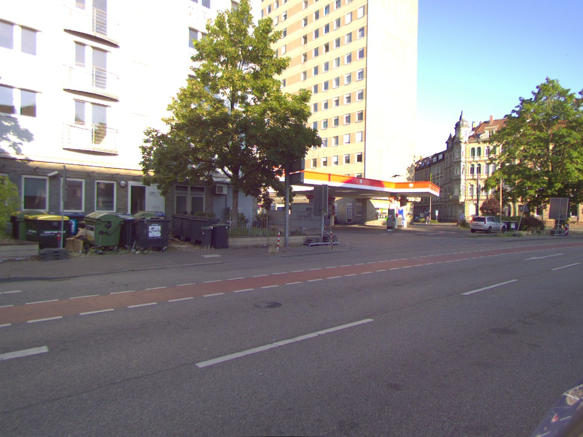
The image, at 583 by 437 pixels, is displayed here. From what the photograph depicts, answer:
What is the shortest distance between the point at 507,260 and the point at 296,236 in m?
9.31

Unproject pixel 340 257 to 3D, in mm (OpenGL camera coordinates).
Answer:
(1858, -1438, -13830)

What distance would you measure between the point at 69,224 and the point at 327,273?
10.7 metres

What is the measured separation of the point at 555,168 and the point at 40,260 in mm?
49890

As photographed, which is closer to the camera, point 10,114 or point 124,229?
point 124,229

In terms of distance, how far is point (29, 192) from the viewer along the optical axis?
1653 cm

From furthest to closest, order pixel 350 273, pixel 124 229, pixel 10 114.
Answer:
pixel 10 114
pixel 124 229
pixel 350 273

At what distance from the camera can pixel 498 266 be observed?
1163cm

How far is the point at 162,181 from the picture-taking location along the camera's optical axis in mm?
16957

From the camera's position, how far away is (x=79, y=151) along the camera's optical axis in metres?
17.8

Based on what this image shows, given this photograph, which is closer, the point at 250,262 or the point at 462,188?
the point at 250,262

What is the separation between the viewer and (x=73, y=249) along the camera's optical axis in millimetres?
13554

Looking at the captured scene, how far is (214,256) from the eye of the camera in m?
13.7

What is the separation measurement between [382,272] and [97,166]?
609 inches

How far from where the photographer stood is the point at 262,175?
1867cm

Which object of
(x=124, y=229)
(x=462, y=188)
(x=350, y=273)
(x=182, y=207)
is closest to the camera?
(x=350, y=273)

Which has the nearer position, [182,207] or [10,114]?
[10,114]

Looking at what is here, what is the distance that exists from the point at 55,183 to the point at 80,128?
288cm

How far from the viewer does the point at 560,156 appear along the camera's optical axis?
38196 mm

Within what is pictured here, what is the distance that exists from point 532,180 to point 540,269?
1360 inches

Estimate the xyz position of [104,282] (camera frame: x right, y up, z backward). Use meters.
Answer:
(-4.41, -1.46, -8.45)

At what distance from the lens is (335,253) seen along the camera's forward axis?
51.4 feet

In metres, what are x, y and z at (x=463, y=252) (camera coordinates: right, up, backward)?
(7.76, -1.46, -16.50)
